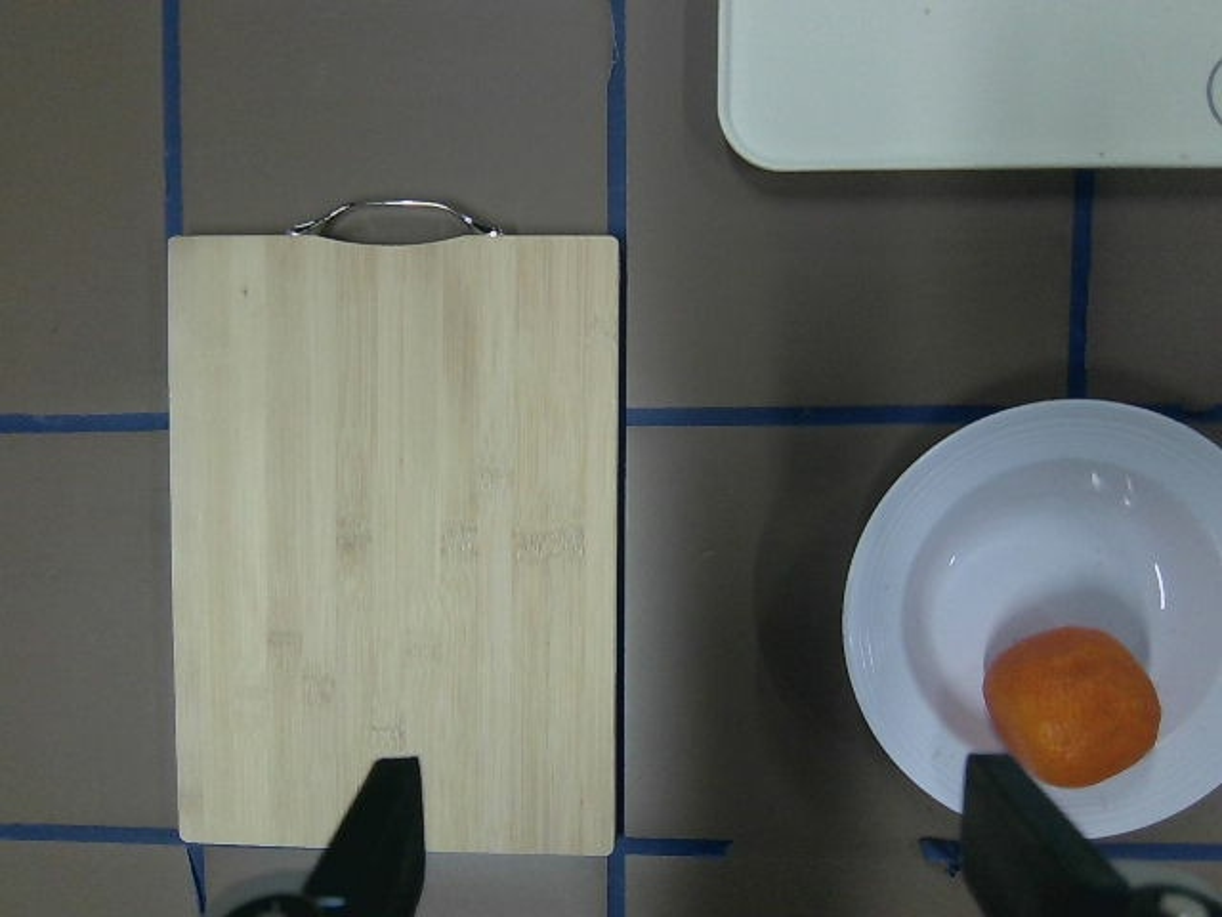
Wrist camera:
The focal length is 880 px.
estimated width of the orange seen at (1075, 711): 7.0 centimeters
